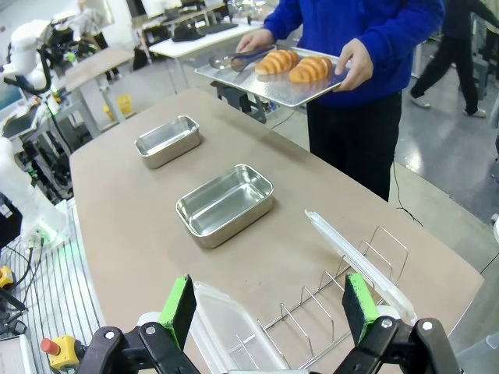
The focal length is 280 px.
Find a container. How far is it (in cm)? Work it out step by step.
Pixel: (231, 202)
Opposite edges: (188, 229), (265, 178)
Size in pixels = sqrt((265 - 188)**2 + (229 - 178)**2) = 92 px
Actual size ~ 19.1 cm
Distance from the camera = focal length * actual size / size in pixels = 280 * 19.1 / 92 = 58.1 cm
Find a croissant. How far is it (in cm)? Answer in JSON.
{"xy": [281, 60], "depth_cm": 66.5}
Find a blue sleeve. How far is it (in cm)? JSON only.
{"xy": [391, 40], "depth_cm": 50.5}
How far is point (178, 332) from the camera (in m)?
0.106
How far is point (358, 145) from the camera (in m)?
0.838
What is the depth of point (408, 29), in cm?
48.8
